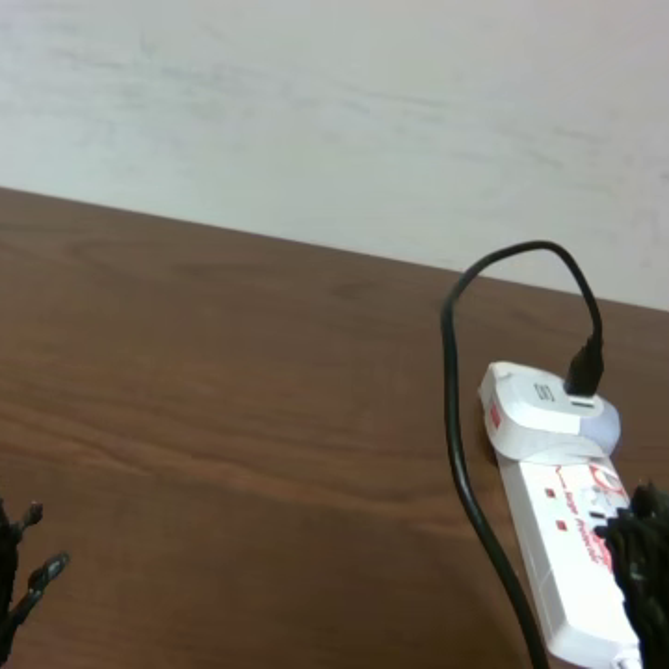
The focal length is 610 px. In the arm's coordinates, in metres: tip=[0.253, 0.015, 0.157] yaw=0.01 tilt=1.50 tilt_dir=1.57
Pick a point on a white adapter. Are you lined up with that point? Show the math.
White adapter: at (552, 430)
Where the gripper would land if lowered vertically: below the picture
Gap right in the picture ~ 0.156 m
Gap up in the picture ~ 0.210 m
Picture right, in the arm's axes = (cos(yaw), sin(yaw)) = (cos(0.01), sin(0.01)) = (1.000, 0.010)
Picture up, in the arm's axes = (-sin(yaw), cos(yaw)) = (-0.010, 1.000)
Move = gap right * picture right + gap up * picture up = 0.156 * (1.000, 0.010) + 0.210 * (-0.010, 1.000) = (0.154, 0.212) m
Target = tip + move = (0.253, 0.015) + (0.154, 0.212) = (0.407, 0.227) m
Length of the move = sqrt(0.154**2 + 0.212**2) = 0.262 m
Lined up (within 0.02 m)? 0.262 >= 0.02, so no
